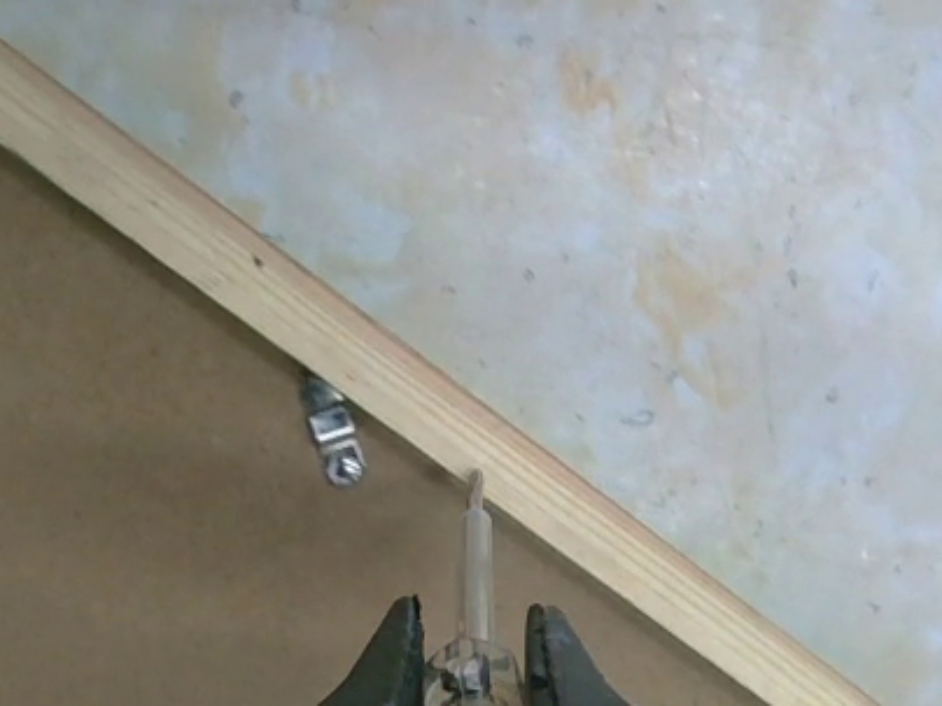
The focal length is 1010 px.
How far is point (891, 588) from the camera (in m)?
0.24
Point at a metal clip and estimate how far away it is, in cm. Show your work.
Location: (332, 420)
Edge pixels: (314, 373), (352, 486)
Size in the image = √((352 - 314)² + (486 - 373)²) = 119 px
True size ≈ 2.4 cm
Depth = focal length · true size / size in the image = 1010 · 2.4 / 119 = 20.4 cm
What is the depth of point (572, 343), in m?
0.22
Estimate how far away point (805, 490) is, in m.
0.23
